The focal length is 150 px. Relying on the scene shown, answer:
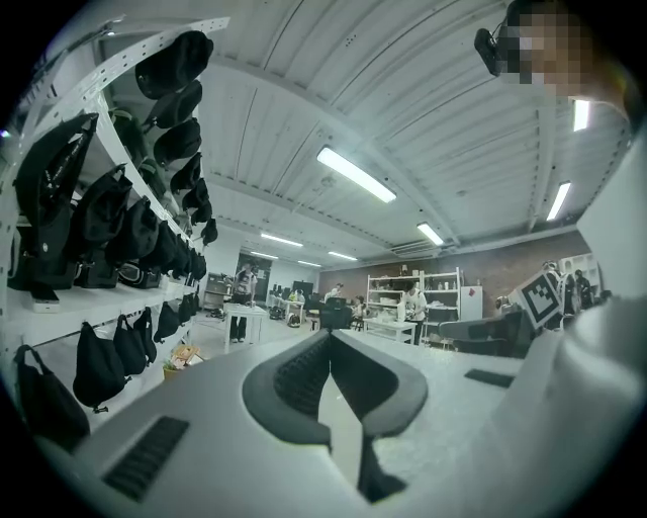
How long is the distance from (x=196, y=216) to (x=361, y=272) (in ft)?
17.79

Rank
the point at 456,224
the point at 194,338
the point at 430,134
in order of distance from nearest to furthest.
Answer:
the point at 430,134, the point at 194,338, the point at 456,224

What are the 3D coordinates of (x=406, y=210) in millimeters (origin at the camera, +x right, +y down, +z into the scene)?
(1593, -896, 2719)

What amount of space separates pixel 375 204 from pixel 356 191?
0.52m

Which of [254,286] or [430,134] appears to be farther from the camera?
[254,286]

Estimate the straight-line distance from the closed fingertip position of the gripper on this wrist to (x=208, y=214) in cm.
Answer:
140.3

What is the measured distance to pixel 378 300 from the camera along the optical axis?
4969 mm

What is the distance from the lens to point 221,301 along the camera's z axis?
169.55 inches

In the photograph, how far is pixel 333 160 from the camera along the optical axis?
1.43m

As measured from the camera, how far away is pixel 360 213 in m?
3.10

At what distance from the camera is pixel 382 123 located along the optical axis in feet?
4.04

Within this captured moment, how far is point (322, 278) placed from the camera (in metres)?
6.63

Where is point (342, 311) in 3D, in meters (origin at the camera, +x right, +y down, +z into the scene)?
(0.247, 0.811, 2.181)

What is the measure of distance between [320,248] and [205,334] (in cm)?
414.4

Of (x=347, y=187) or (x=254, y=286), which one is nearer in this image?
(x=347, y=187)

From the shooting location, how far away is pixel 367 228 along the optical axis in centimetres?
370.5

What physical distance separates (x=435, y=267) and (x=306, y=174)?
13.714 feet

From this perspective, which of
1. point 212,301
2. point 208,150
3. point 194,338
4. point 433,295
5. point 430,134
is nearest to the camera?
point 430,134

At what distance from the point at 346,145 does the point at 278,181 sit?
1.30 metres

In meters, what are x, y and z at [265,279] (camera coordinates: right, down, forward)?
(-2.218, 0.856, 5.365)

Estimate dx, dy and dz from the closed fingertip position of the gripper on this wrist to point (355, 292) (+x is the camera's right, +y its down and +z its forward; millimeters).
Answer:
(1116, 1322, 5501)

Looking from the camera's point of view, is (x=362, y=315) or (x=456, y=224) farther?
(x=362, y=315)

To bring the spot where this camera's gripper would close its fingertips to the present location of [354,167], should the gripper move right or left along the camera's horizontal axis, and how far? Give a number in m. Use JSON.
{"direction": "right", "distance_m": 0.301}

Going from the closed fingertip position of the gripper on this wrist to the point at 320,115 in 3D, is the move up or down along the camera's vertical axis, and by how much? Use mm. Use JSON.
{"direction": "up", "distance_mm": 1325}

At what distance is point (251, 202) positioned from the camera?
10.083 feet

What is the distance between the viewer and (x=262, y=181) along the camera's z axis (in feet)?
7.81

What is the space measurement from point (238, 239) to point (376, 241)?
174.66 inches
